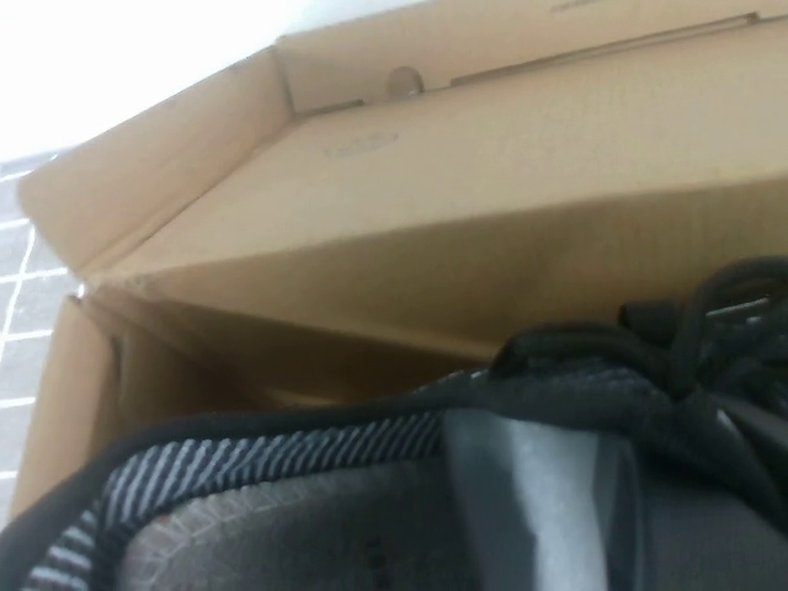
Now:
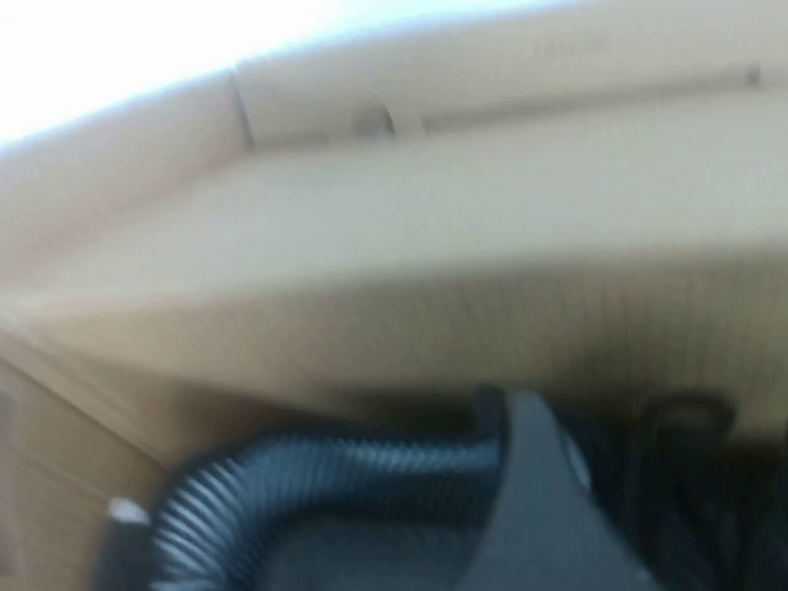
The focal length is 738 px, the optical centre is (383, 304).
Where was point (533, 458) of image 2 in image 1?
on the gripper
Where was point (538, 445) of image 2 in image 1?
on the gripper
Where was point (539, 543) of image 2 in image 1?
on the gripper
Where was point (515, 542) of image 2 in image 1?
on the gripper
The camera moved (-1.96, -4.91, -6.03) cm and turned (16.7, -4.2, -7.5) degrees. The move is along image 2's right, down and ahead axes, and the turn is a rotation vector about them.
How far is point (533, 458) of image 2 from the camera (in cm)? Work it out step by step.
In image 1: it moves with the camera, so can't triangulate
Depth by eye ≈ 8.7 cm
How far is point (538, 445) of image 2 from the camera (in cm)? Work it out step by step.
In image 1: it moves with the camera, so can't triangulate
Depth by eye ≈ 9.1 cm
